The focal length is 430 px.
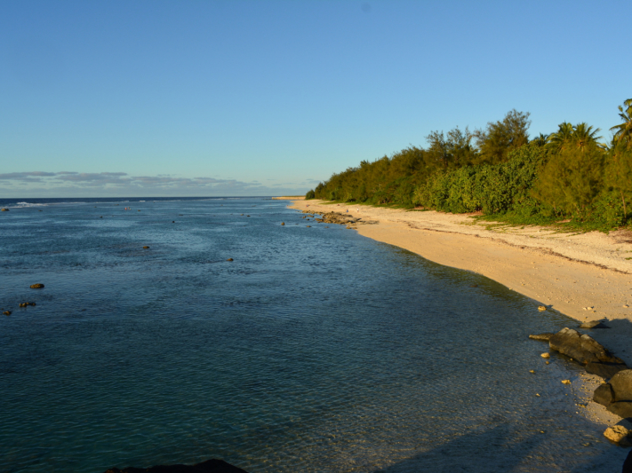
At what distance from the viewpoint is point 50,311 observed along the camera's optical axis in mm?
18206

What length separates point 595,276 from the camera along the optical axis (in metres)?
20.7

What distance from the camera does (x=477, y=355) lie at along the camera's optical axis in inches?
511

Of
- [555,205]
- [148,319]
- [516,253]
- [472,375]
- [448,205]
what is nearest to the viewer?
[472,375]

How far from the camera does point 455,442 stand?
8.51 m

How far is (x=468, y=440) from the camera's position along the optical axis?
8565 mm

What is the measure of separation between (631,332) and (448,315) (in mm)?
5881

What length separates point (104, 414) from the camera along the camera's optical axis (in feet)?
32.2

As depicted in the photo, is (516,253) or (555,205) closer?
(516,253)

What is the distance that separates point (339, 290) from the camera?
21735mm

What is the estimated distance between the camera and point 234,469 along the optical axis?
566 centimetres

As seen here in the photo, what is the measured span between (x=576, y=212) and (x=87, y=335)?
3569 cm

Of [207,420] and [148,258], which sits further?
[148,258]

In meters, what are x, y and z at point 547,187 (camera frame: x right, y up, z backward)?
(20.07, 4.24, -37.80)

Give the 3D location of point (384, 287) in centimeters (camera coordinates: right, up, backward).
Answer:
(351, -265, -2233)

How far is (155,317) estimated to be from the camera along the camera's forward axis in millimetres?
17445

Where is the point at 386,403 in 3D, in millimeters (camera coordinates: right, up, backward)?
(1646, -3922, -10204)

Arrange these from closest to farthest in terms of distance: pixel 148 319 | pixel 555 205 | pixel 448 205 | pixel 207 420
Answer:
pixel 207 420
pixel 148 319
pixel 555 205
pixel 448 205

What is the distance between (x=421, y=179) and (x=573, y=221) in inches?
1768

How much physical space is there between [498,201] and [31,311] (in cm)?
4554

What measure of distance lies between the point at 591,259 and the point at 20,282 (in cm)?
3181

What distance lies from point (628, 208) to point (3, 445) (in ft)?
120
